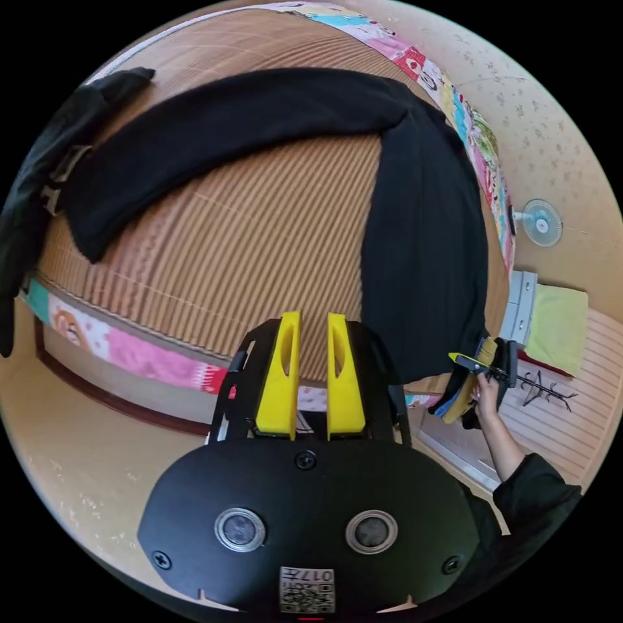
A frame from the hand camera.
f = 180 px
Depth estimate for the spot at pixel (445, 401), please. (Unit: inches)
23.0in

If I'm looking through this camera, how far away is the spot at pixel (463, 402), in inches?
20.8in

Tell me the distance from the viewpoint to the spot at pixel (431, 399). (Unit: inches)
22.0in

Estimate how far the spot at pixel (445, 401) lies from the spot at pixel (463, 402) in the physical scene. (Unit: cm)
7.5cm

